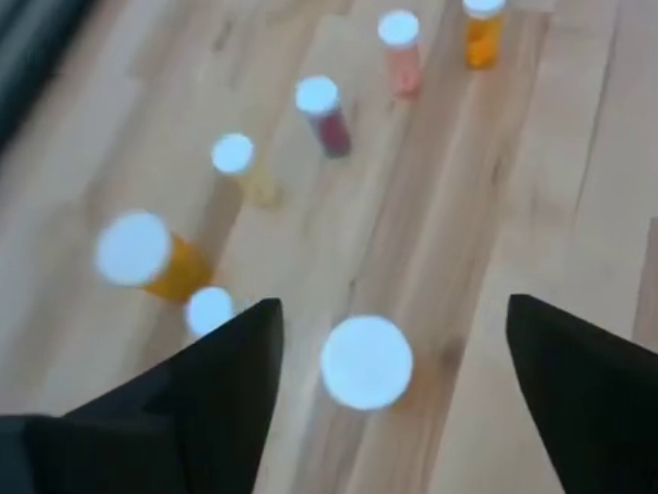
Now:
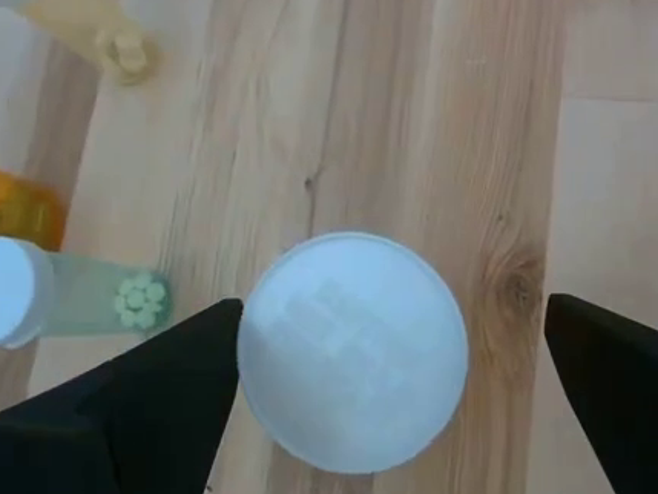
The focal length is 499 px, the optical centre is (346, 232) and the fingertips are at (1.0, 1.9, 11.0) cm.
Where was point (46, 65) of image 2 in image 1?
[214, 186]
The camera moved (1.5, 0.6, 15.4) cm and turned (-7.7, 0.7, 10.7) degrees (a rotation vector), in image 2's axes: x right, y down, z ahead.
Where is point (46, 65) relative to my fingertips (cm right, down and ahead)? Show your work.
Match in image 1: (214, 186)
Lens distortion: small
Corrected for the turn = (214, 186) rotated by (7.7, -0.7, -10.7) degrees = (192, 144)
Disparity in x = 192 - 46 = 146 px
Pixels from centre = 192 - 346 = -154 px
Depth = (focal length × move right - pixels from centre × move ahead) / disparity = (499 × 1.5 - (-154) × 15.4) / 146 = (748.5 - (-2371.6)) / 146 = 3120.1 / 146 = 21.4 cm
Right of the camera ≈ -13.0 cm
Down from the camera ≈ -7.3 cm
From the fingertips = (right, down, depth) - fingertips = (-13.0, -7.3, 21.4) - (1.0, 1.9, 11.0) = (-14.0, -9.2, 10.4) cm
Between the fingers? no
